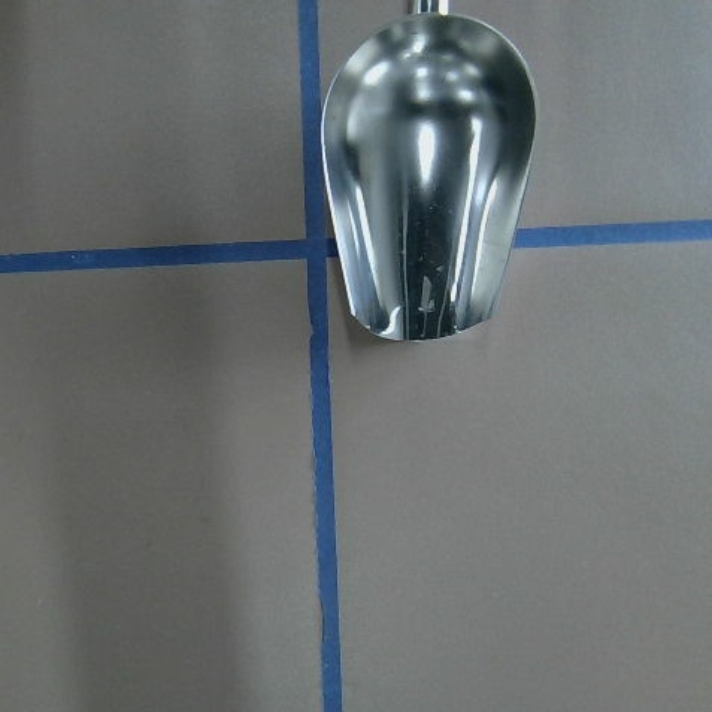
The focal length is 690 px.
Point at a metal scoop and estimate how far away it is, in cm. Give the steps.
Location: (429, 173)
Opposite edges: (322, 162), (528, 180)
Size in pixels = √((528 − 322)² + (180 − 162)²) = 207 px
True size ≈ 9.5 cm
Distance from the camera = focal length × true size / size in pixels = 690 × 9.5 / 207 = 31.7 cm
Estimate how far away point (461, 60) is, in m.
0.31
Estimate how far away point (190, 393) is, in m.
0.36
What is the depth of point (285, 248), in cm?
35.7
